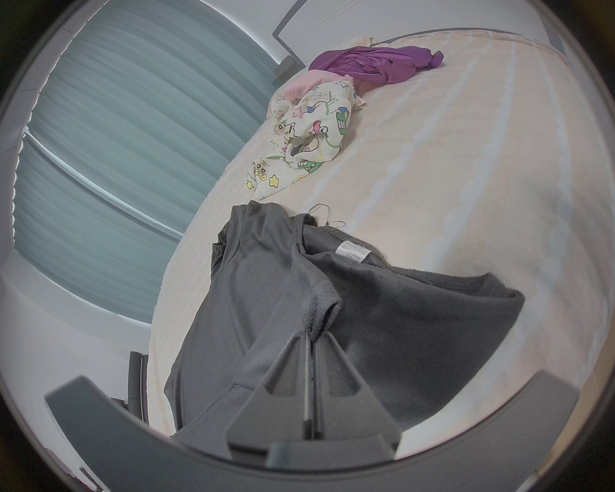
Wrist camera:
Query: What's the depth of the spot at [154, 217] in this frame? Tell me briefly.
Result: Close to 117.2 cm.
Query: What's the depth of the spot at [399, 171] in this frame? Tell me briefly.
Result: Close to 14.4 cm.
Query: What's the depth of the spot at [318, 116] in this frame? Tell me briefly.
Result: Close to 19.5 cm.
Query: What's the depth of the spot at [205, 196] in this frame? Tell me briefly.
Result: Close to 133.8 cm.
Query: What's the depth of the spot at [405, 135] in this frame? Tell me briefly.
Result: Close to 15.5 cm.
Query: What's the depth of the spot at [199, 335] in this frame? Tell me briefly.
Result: Close to 25.1 cm.
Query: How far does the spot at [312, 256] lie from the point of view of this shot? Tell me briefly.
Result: Approximately 14.0 cm.
